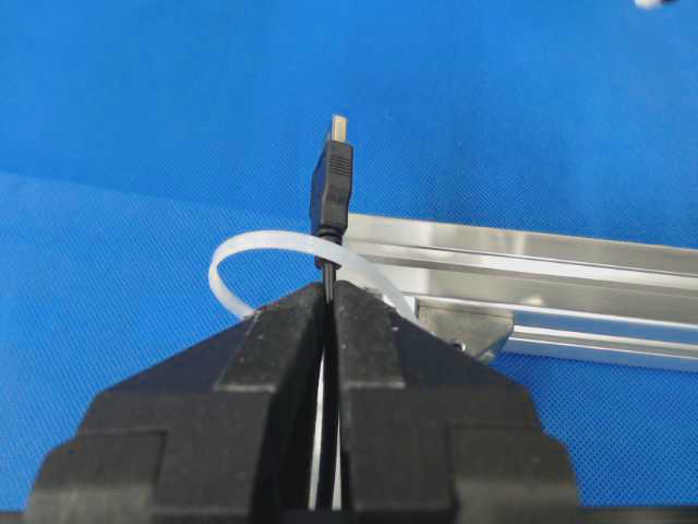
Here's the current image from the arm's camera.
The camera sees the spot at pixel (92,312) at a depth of 22.6 cm.
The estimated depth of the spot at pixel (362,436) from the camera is 7.5 cm.
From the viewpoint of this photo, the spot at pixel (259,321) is 11.7 cm away.
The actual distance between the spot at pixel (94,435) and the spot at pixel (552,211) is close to 20.7 cm.
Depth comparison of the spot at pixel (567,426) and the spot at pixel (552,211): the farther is the spot at pixel (552,211).
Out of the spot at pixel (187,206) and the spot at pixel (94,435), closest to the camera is the spot at pixel (94,435).
